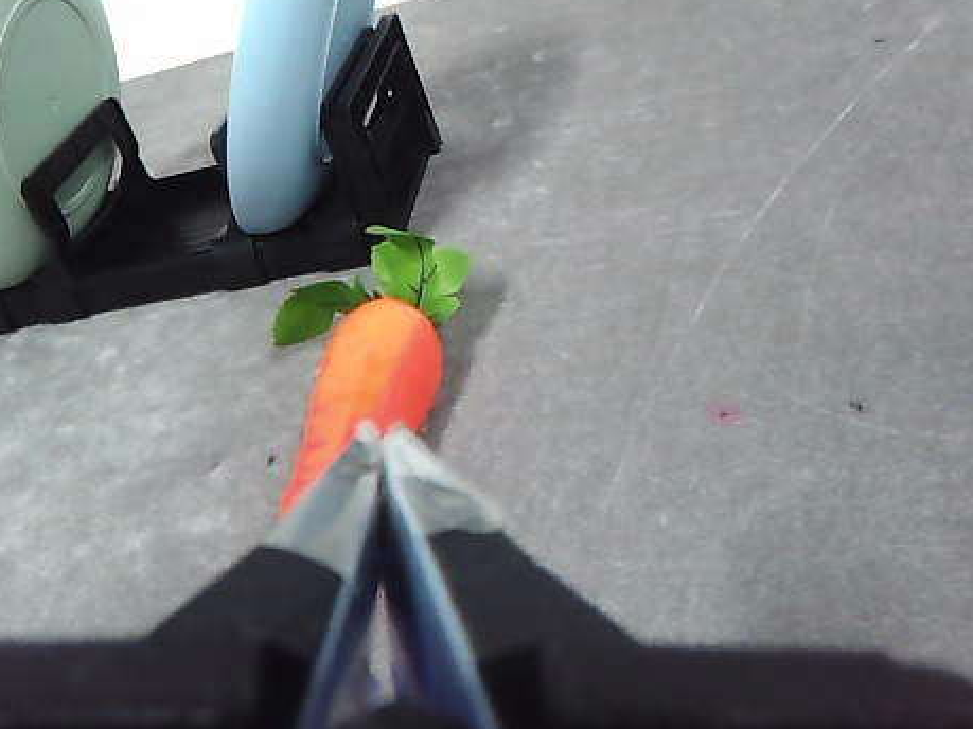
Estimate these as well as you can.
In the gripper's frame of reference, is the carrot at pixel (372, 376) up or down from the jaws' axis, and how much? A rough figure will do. Down 3 in.
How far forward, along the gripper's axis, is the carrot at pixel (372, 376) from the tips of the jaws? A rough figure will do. Approx. 7 in.
